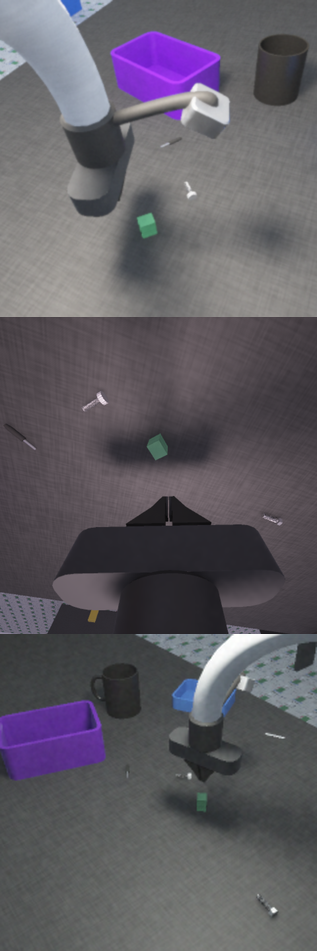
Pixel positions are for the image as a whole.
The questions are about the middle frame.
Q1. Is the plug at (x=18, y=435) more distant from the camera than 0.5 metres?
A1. no

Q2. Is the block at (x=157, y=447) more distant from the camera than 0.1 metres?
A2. yes

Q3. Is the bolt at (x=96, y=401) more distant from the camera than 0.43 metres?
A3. no

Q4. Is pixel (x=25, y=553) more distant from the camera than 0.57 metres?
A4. no

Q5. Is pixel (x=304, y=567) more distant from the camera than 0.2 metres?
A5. yes

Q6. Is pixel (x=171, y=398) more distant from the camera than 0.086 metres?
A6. yes

